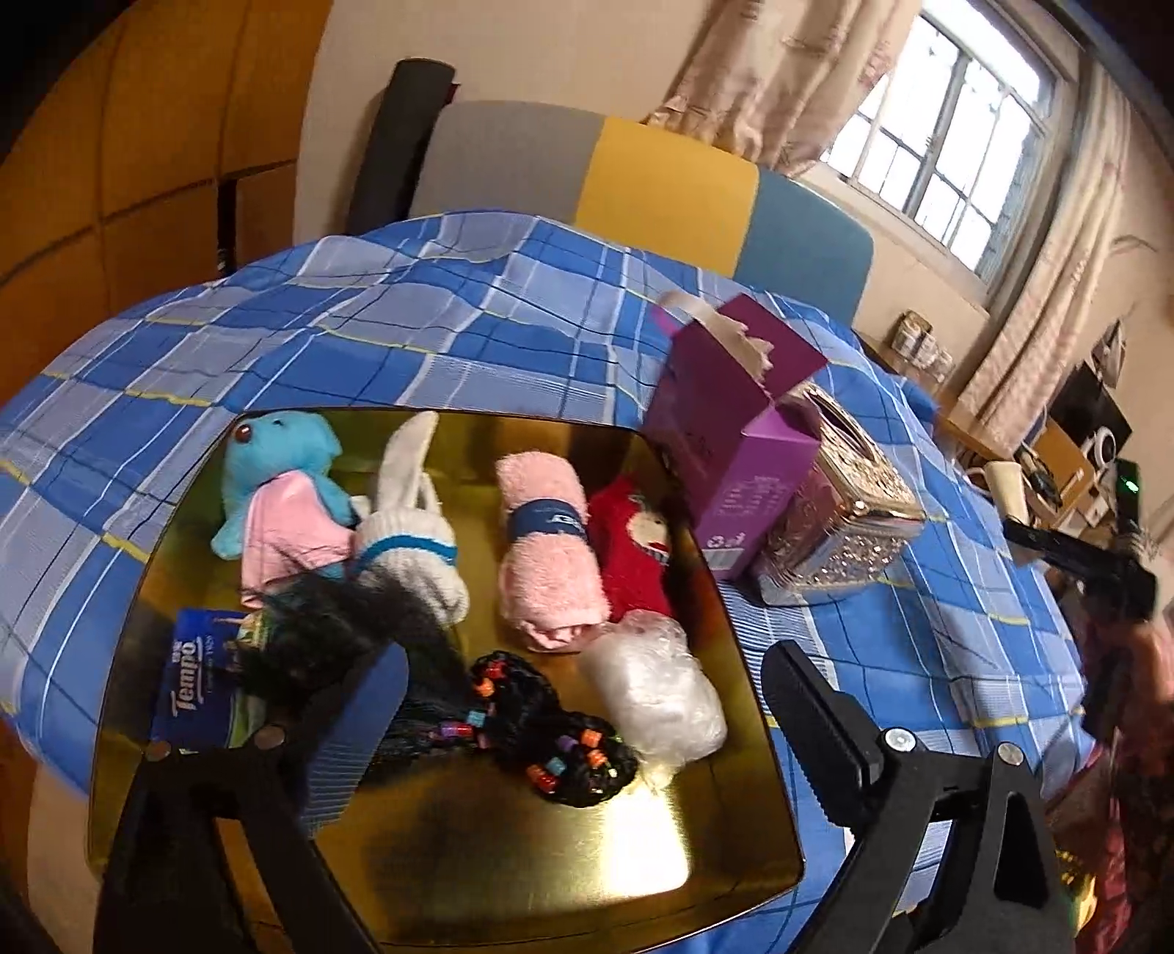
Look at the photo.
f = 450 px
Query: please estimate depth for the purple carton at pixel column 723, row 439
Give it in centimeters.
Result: 21.8
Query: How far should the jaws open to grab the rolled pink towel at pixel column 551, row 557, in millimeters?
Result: 45
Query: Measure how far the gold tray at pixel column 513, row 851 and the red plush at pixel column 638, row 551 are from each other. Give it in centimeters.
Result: 16.3
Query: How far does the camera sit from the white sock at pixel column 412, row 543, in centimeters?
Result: 19.2
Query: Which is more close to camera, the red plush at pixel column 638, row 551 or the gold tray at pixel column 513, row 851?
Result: gold tray
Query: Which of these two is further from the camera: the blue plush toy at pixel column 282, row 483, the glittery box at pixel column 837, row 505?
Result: glittery box
